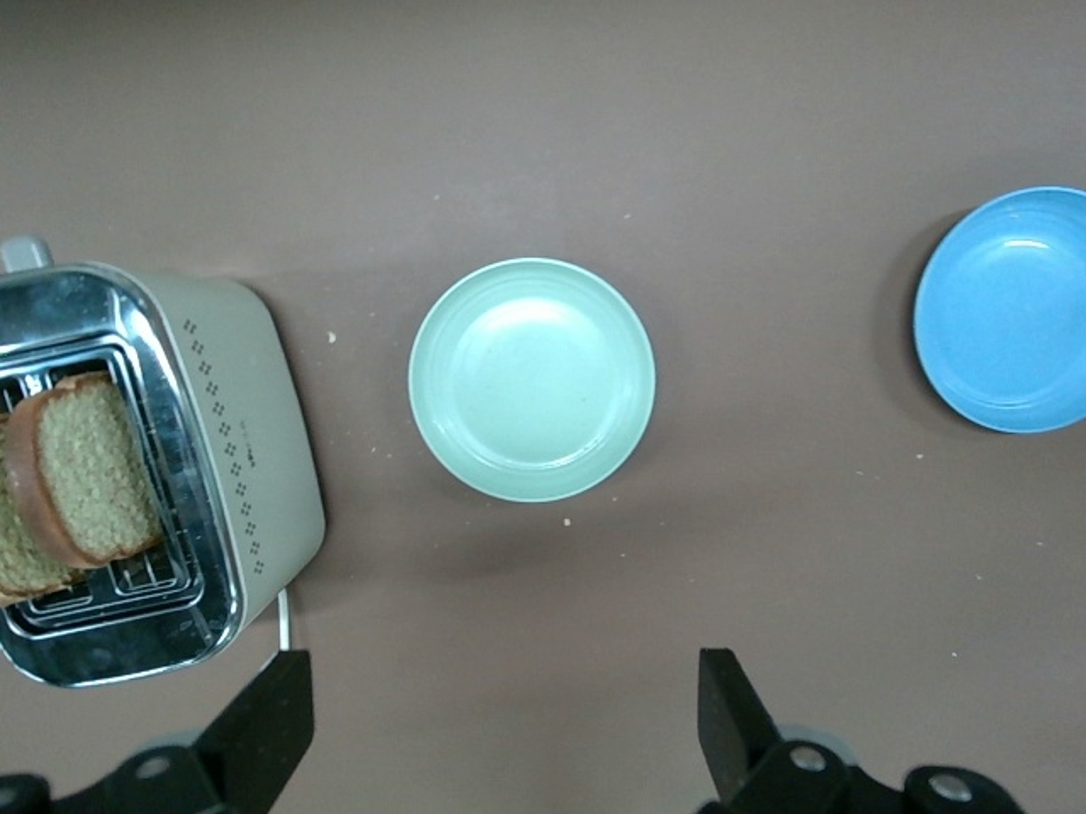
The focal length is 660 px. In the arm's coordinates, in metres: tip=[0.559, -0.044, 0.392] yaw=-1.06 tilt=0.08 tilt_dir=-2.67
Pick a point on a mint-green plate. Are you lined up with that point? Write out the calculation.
Mint-green plate: at (531, 380)
Where the gripper would land: (537, 407)
Offset right in the image ≈ -0.004 m
Offset up in the image ≈ 0.023 m
Image right, in the arm's axes = (cos(yaw), sin(yaw)) = (cos(-1.06), sin(-1.06)) = (0.489, -0.872)
Image up, in the arm's axes = (-sin(yaw), cos(yaw)) = (0.872, 0.489)
Move = offset right · image right + offset up · image up = -0.004 · (0.489, -0.872) + 0.023 · (0.872, 0.489) = (0.018, 0.015) m
Goal = tip + move = (0.559, -0.044) + (0.018, 0.015) = (0.577, -0.029) m
Length of the move = √(0.018² + 0.015²) = 0.023 m
Lined up (within 0.02 m)? 0.023 ≥ 0.02, so no
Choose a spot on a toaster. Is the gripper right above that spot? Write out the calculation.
Toaster: at (255, 458)
Where the gripper would land: (537, 407)
Offset right in the image ≈ -0.190 m
Offset up in the image ≈ -0.012 m
Image right, in the arm's axes = (cos(yaw), sin(yaw)) = (cos(-1.06), sin(-1.06)) = (0.489, -0.872)
Image up, in the arm's axes = (-sin(yaw), cos(yaw)) = (0.872, 0.489)
Move = offset right · image right + offset up · image up = -0.190 · (0.489, -0.872) + (-0.012) · (0.872, 0.489) = (-0.103, 0.160) m
Goal = tip + move = (0.559, -0.044) + (-0.103, 0.160) = (0.456, 0.116) m
Length of the move = √((-0.103)² + 0.160²) = 0.190 m
Lined up (within 0.02 m)? 0.190 ≥ 0.02, so no
